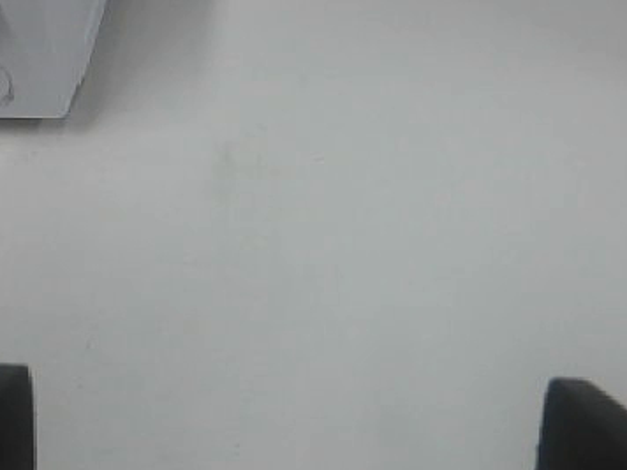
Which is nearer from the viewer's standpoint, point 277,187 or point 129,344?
point 129,344

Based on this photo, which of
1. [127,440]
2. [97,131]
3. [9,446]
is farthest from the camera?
[97,131]

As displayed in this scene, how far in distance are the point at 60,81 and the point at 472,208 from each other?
0.245m

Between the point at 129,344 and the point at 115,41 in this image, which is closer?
the point at 129,344

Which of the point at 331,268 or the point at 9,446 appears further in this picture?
the point at 331,268

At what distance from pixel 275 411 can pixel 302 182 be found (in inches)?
5.90

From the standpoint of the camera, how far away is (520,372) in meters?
0.421

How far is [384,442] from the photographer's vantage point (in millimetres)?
394

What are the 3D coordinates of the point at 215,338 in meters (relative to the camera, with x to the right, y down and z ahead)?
(-0.048, 0.051, 0.430)

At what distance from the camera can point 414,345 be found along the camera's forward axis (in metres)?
0.430

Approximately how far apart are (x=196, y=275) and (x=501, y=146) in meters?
0.201

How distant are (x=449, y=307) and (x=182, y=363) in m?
0.136

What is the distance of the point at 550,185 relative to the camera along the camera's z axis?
0.507m

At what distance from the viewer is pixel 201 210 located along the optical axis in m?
0.488

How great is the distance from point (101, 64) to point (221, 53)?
7.9cm

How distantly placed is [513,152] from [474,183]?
38 millimetres

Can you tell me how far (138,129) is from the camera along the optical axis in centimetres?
53.4

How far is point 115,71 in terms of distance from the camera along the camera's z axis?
571 mm

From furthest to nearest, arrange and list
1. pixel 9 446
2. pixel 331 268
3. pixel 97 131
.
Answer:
1. pixel 97 131
2. pixel 331 268
3. pixel 9 446

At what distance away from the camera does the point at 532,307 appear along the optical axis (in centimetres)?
44.7

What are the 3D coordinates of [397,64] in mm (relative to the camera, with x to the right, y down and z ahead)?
(55, -113, 580)

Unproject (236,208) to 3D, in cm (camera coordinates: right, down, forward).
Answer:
(-4.3, -1.5, 49.0)

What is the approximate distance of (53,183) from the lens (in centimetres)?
50.2
